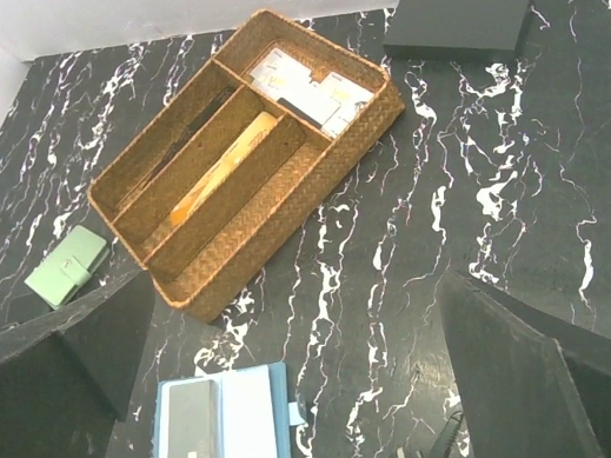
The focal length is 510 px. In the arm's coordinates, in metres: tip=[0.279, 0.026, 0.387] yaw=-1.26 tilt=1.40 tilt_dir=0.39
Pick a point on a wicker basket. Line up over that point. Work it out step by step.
Wicker basket: at (273, 245)
Going straight down, the gripper lands at: (448, 424)
Offset right in the image: about -0.164 m
Offset up in the image: about 0.196 m
Image right, in the arm's axes = (cos(yaw), sin(yaw)) = (cos(-1.26), sin(-1.26)) = (0.306, -0.952)
Image up, in the arm's axes = (-sin(yaw), cos(yaw)) = (0.952, 0.306)
Move = offset right * image right + offset up * image up = -0.164 * (0.306, -0.952) + 0.196 * (0.952, 0.306) = (0.136, 0.216) m
Target = tip + move = (0.279, 0.026) + (0.136, 0.216) = (0.415, 0.242) m
Distance to move = sqrt(0.136^2 + 0.216^2) = 0.255 m
Lined up to begin with (within 0.02 m)? 0.255 >= 0.02, so no
